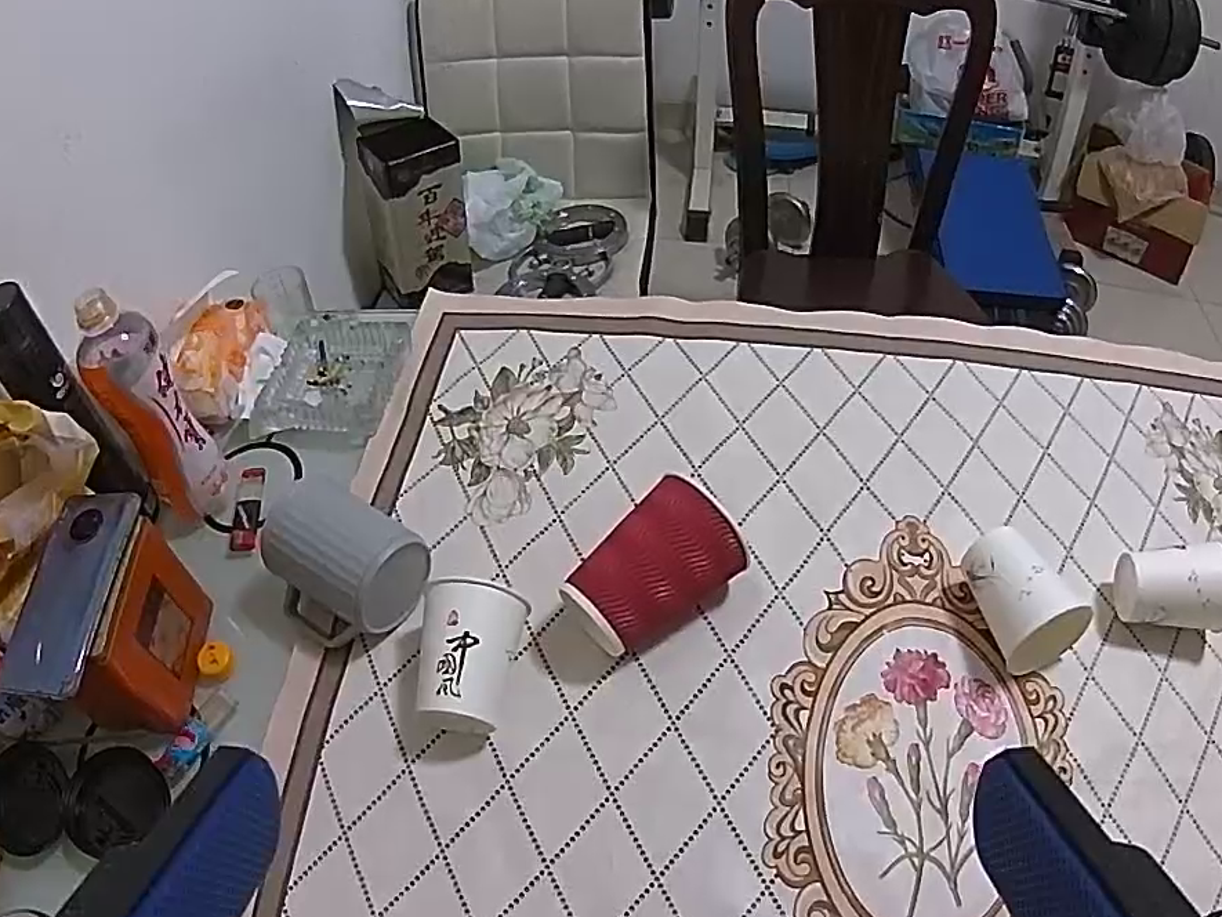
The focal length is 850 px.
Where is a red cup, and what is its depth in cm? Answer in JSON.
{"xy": [671, 548], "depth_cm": 55.9}
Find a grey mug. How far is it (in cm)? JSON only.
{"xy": [356, 568], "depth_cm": 55.5}
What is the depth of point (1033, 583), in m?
0.535
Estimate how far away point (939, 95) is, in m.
1.894
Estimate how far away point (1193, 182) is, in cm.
185.4
